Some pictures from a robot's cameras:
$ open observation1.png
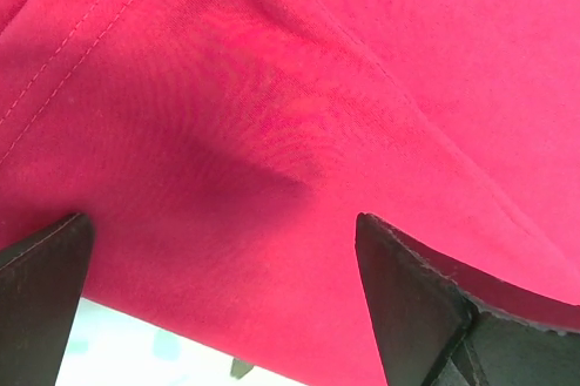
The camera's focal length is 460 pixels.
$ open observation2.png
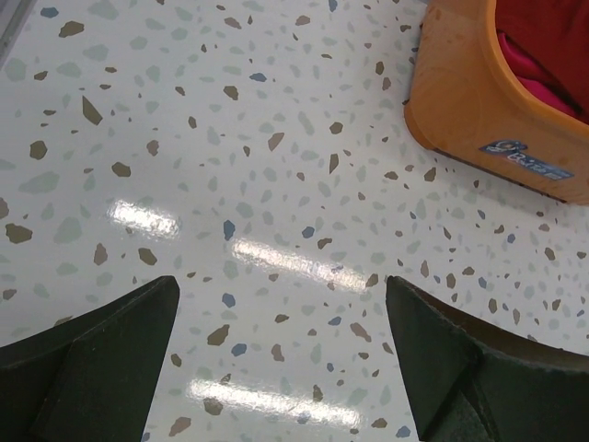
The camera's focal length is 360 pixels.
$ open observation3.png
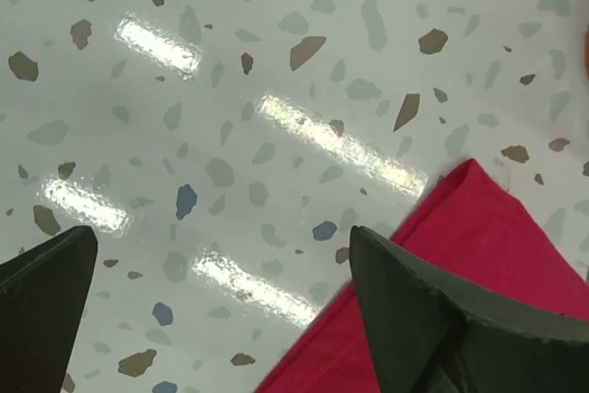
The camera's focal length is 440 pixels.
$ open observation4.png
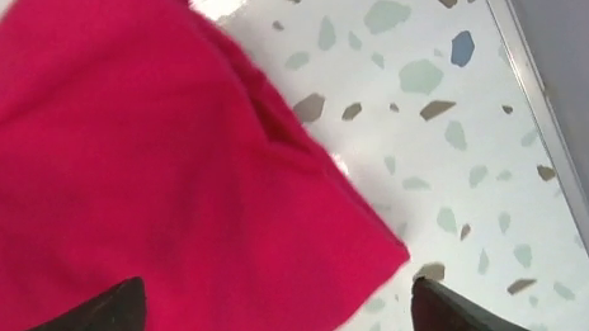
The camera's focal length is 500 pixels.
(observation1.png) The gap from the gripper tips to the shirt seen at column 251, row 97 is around 4.2cm.
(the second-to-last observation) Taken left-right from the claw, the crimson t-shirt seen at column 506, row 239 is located 18.0cm to the right.
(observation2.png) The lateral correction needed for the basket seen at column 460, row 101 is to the right.
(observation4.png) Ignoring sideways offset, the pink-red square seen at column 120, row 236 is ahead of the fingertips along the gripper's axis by 5.2cm.
